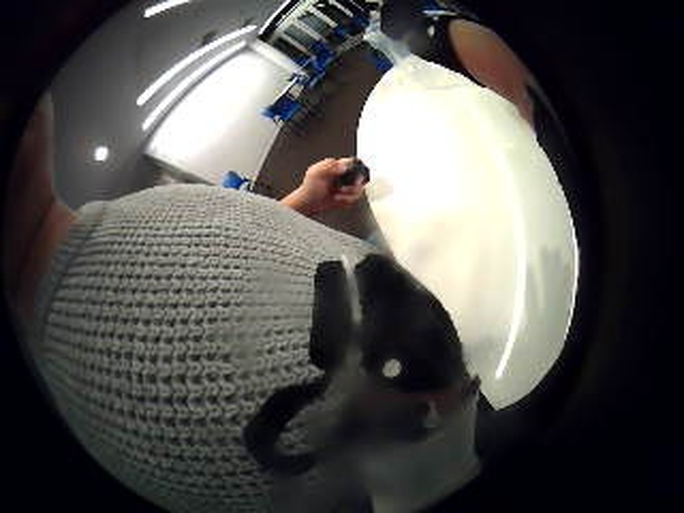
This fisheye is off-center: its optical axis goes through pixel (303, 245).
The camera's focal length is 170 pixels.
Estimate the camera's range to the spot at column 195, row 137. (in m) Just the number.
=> 2.96
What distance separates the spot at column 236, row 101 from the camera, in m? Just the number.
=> 3.20
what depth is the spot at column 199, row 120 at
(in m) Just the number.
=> 2.89
